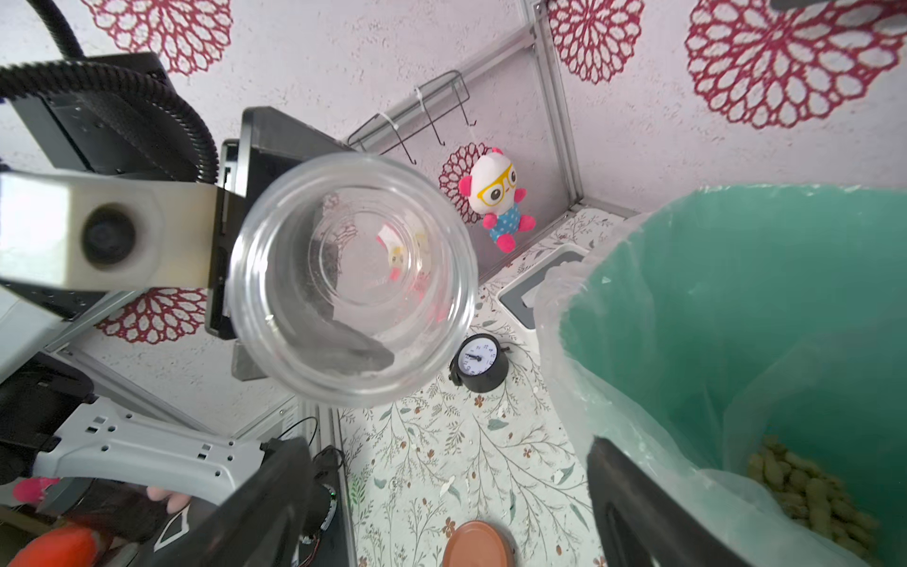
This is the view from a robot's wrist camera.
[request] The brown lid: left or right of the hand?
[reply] Right
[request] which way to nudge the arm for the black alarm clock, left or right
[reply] Right
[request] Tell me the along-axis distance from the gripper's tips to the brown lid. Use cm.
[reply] 13.6 cm
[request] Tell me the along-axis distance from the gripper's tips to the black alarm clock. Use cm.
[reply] 34.9 cm
